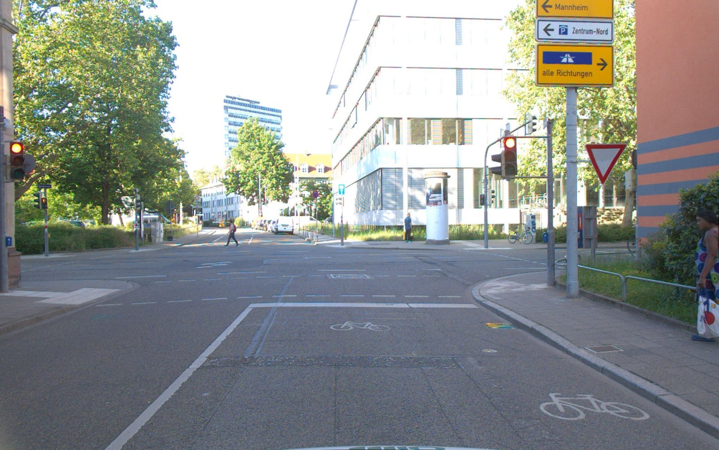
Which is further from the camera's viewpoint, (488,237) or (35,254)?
(488,237)

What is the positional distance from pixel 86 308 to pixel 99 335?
12.0 feet

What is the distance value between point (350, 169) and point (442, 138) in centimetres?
2039

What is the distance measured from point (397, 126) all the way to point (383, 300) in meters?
41.4

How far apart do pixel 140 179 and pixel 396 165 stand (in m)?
19.5

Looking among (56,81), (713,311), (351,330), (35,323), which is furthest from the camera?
(56,81)

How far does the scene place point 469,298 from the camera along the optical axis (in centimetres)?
1250

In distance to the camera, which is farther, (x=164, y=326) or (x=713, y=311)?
(x=164, y=326)

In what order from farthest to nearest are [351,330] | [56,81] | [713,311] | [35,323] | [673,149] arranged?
[56,81]
[673,149]
[35,323]
[351,330]
[713,311]

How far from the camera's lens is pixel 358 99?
6016 cm

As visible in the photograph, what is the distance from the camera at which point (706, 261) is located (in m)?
7.38

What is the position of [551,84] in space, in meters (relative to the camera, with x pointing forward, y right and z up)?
(11.19, 3.44, 2.40)

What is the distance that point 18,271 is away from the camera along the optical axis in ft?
47.4

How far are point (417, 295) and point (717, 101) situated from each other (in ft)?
27.6

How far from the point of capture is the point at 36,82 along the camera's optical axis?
27604 millimetres

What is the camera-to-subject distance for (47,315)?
10.6 m

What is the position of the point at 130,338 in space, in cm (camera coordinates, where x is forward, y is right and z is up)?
(857, -333, -158)

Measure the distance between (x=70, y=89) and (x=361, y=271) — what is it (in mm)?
20286

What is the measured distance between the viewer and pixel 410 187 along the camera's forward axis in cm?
4739

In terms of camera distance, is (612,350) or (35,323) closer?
(612,350)

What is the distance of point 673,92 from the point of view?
15744 mm

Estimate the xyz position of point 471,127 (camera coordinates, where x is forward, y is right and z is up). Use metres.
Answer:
(48.12, 8.42, 7.11)

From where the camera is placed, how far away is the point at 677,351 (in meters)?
6.88
